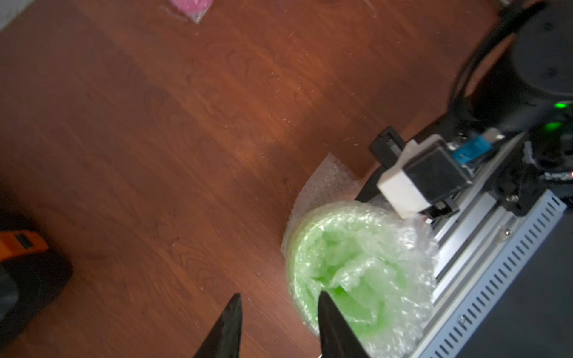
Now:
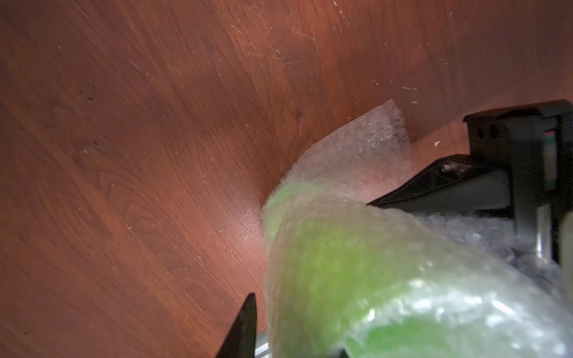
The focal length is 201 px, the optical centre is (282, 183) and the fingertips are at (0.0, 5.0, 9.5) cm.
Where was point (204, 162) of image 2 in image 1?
[238, 229]
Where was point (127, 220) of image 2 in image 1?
[200, 282]
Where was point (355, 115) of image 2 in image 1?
[319, 168]
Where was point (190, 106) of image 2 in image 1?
[224, 199]
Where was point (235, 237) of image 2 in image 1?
[270, 275]
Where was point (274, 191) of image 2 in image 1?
[285, 232]
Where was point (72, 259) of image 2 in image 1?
[170, 322]
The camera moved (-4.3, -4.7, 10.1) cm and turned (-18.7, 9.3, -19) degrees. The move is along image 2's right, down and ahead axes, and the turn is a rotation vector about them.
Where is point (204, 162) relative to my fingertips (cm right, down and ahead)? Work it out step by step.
Same point in image 1: (238, 229)
Lens distortion: small, but non-square pixels can throw off triangulation
Depth by eye ≈ 19.4 cm
Right of the camera = (x − centre x) × depth / focal length = (204 − 282) × 19.4 / 201 = -7.5 cm
Down from the camera = (y − centre y) × depth / focal length = (162 − 183) × 19.4 / 201 = -2.0 cm
Offset = (right, down, depth) − fingertips = (-7.5, -2.0, 19.4) − (0.0, 5.0, 9.5) = (-7.5, -7.0, 9.9) cm
Between the fingers? no
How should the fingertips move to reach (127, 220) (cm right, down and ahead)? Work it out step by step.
Same point in image 1: (200, 282)
Lens distortion: small, but non-square pixels can throw off triangulation
Depth by eye ≈ 19.8 cm
Right of the camera ≈ -15.2 cm
Down from the camera ≈ 3.4 cm
Offset = (right, down, depth) − fingertips = (-15.2, 3.4, 19.8) − (0.0, 5.0, 9.5) = (-15.2, -1.6, 10.3) cm
Between the fingers? no
